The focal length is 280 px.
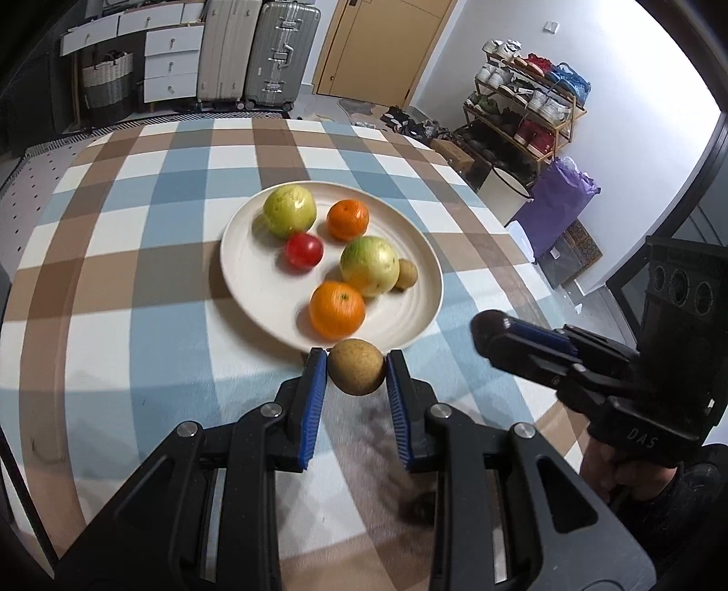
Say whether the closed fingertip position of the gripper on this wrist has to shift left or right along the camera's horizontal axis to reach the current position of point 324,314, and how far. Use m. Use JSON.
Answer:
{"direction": "left", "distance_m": 0.027}

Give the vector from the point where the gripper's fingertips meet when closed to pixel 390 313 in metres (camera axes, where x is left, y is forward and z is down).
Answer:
(-0.036, 0.166, -0.004)

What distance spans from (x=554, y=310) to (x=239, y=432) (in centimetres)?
54.4

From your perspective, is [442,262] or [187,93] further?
[187,93]

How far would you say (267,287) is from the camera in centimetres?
27.0

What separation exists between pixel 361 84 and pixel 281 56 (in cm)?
147.7

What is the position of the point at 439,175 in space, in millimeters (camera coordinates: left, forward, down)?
(-191, 589, -250)

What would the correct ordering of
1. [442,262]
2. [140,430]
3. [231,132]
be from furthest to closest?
[231,132], [442,262], [140,430]

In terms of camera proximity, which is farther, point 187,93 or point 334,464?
point 187,93

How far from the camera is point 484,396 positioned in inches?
10.85

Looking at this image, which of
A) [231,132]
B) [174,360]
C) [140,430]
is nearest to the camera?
[140,430]

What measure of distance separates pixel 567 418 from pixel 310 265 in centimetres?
41.7

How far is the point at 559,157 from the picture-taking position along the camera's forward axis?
4.460ft

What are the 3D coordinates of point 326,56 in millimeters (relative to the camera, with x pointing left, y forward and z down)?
(322, 2290, -2487)

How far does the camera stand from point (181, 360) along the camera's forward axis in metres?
0.201

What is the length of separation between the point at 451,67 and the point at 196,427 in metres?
3.582

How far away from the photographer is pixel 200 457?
59 mm

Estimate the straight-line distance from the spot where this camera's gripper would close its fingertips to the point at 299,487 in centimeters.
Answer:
13.7

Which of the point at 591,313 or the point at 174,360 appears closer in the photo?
the point at 174,360

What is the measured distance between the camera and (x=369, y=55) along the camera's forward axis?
7.794 ft

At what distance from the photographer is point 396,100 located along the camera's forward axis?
2970 mm

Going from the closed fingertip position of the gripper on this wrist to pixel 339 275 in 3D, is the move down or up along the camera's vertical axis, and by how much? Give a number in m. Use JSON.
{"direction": "up", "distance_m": 0.045}

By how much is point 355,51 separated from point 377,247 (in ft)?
10.697

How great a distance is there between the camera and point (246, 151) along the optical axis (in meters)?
0.417

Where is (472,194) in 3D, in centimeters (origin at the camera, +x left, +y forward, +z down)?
(-27.0, 59.0, -20.9)

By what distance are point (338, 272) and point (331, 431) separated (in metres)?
0.169

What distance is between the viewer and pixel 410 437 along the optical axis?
7.0 cm
